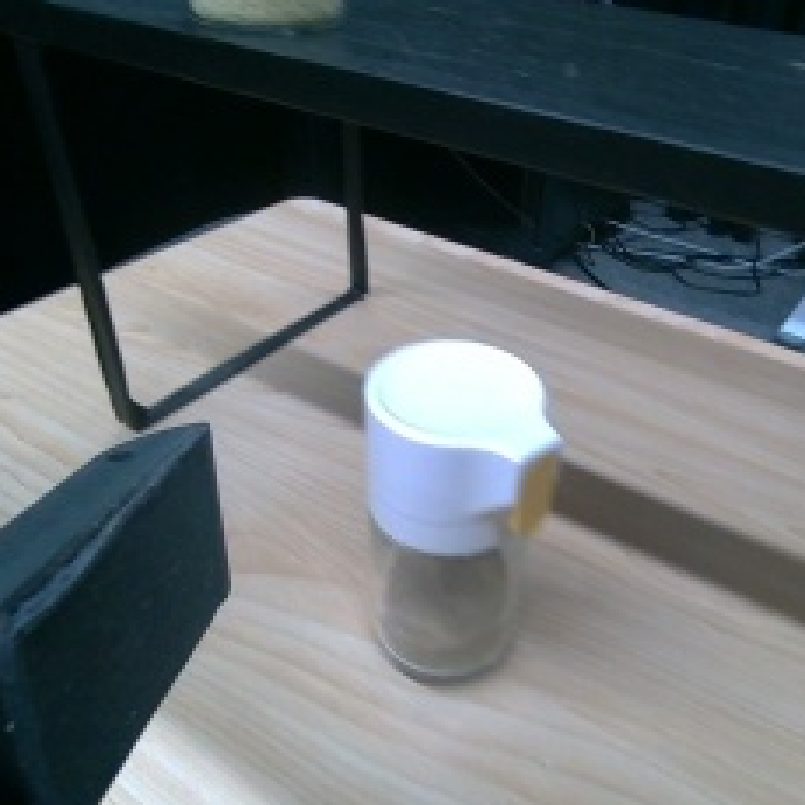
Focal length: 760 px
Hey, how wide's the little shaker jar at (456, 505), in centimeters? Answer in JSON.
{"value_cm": 6.0}
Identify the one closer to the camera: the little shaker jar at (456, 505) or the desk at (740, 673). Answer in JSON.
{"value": "little shaker jar"}
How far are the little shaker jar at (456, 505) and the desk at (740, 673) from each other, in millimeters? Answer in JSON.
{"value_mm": 152}
